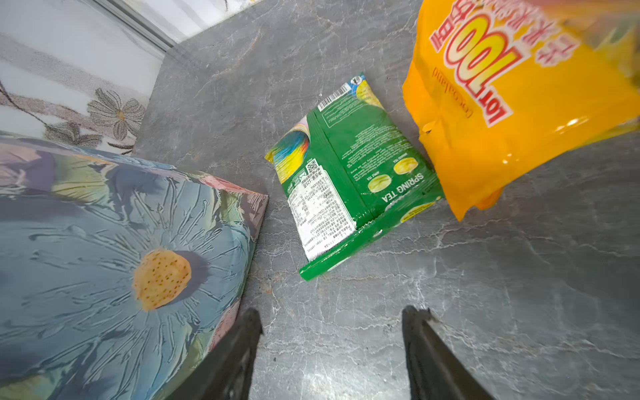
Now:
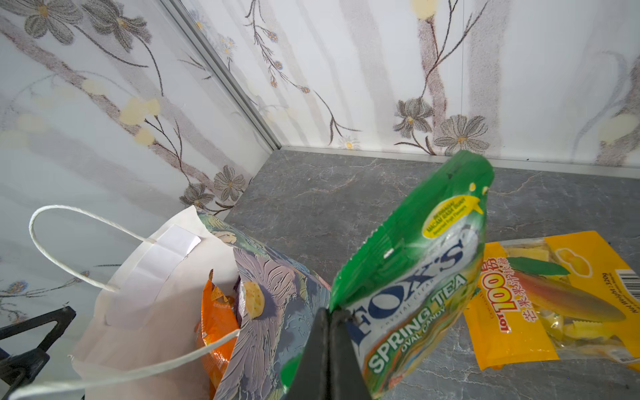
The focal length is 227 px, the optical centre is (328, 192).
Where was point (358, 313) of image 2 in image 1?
moved
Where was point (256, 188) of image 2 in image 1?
[154, 108]
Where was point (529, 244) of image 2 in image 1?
out of view
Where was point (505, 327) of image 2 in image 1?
[498, 112]
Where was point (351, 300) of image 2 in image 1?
moved
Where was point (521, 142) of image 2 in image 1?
out of view
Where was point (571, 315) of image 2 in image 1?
out of view
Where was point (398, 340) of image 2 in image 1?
moved
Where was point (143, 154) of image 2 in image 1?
out of view
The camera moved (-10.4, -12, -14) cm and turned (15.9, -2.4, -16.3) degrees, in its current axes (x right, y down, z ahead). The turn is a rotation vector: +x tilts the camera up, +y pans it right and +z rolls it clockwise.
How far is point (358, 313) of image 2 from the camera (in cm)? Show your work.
In image 1: it moved, so can't triangulate
Estimated depth ≈ 9.4 cm
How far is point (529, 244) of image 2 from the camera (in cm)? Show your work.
In image 1: out of view, so can't triangulate
Estimated depth ≈ 28.7 cm
